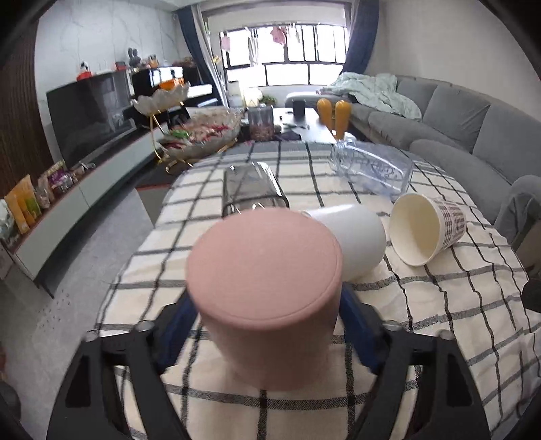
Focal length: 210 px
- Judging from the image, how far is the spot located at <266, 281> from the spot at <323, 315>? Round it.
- Taking depth into account, the spot located at <266, 281> and the spot at <323, 315> are 2 cm apart.
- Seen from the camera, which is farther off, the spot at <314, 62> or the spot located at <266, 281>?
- Out of the spot at <314, 62> and the spot located at <266, 281>, the one further from the camera is the spot at <314, 62>.
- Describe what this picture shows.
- A gripper with black jaws is at a pink, round-topped object over a table with a checked cloth, with cups and a clear container behind it and a grey sofa and a television in the living room beyond.
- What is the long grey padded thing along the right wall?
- It is a sofa.
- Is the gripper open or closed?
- The gripper is partly open, with its jaws on either side of a pink object.
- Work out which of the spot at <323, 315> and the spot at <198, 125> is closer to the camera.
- Between the spot at <323, 315> and the spot at <198, 125>, the lens is nearest to the spot at <323, 315>.
